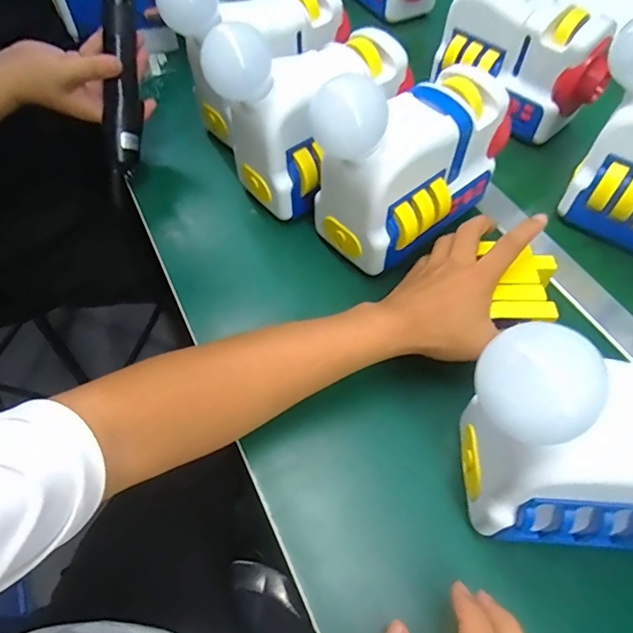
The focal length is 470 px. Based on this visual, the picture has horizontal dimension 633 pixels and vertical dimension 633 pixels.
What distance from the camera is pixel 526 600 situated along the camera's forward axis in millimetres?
344

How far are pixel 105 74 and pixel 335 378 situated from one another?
41.3 centimetres

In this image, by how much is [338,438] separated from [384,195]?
0.22m

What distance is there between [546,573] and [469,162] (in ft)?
1.21

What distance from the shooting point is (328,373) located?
14.64 inches

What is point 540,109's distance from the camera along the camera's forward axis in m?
0.57

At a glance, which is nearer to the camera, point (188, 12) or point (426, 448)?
point (426, 448)

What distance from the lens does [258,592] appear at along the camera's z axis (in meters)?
0.61

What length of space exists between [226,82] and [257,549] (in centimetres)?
55.6

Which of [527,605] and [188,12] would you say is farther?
[188,12]

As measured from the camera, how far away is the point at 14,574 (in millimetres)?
274

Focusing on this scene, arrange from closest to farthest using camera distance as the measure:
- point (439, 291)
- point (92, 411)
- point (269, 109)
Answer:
point (92, 411) < point (439, 291) < point (269, 109)

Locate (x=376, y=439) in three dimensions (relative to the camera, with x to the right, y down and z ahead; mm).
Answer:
(54, 111, 428)

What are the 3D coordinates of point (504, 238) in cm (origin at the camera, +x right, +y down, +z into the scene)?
(16.2, -6.7, 40.7)

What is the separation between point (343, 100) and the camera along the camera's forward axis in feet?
1.08

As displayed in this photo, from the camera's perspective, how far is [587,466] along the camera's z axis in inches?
10.03

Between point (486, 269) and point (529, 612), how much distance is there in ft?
0.86

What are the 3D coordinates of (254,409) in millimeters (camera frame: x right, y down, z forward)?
(-48, 71, 360)

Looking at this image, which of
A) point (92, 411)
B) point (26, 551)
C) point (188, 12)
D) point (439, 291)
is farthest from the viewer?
point (188, 12)

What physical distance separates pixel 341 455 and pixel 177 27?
0.47 m

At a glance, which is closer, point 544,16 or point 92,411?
point 92,411

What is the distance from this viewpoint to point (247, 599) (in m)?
0.60

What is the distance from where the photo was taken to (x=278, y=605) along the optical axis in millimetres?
602
